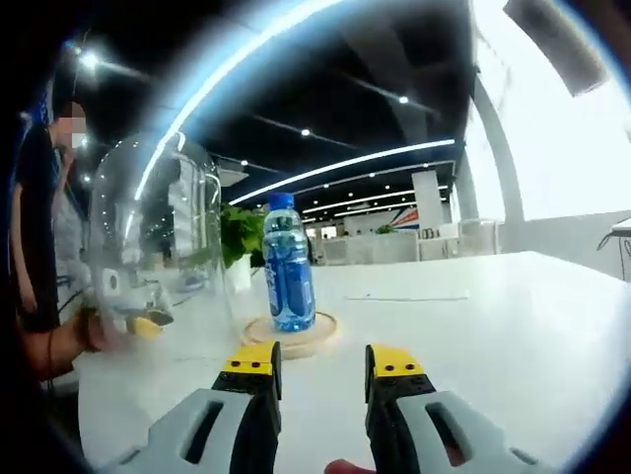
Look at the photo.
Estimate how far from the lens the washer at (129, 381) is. not in this picture
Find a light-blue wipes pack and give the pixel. not in frame
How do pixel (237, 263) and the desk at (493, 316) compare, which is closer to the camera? the desk at (493, 316)
